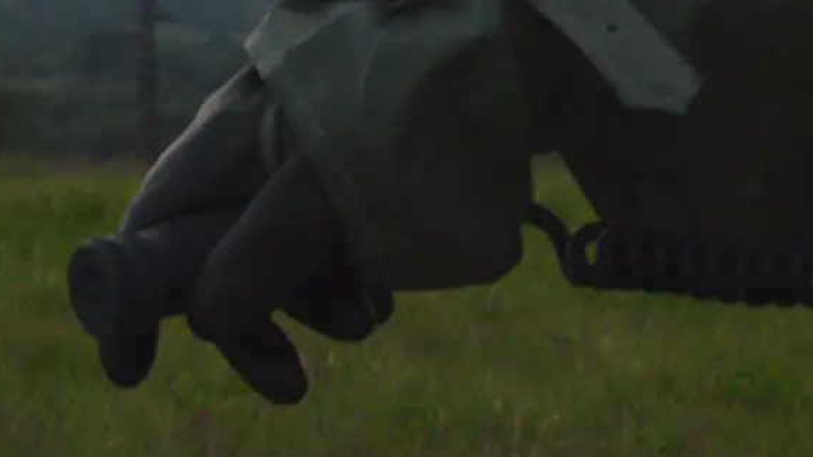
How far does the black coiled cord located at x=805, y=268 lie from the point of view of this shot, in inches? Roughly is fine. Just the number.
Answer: 86
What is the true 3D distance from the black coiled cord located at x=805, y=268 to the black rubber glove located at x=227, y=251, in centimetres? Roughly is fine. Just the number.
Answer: 34
